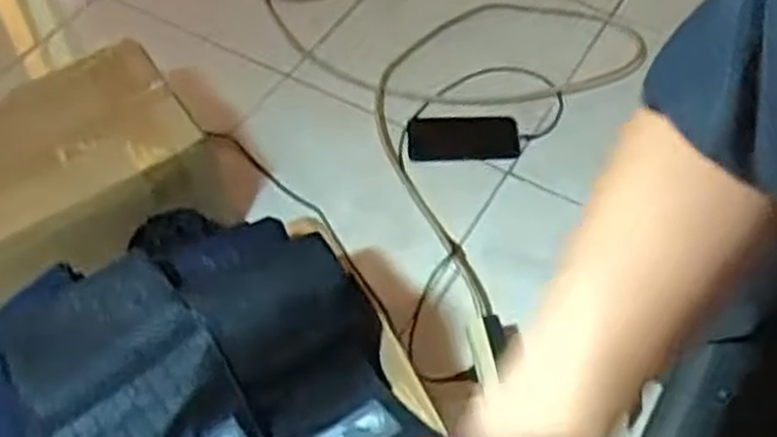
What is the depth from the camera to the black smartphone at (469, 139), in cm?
122.3
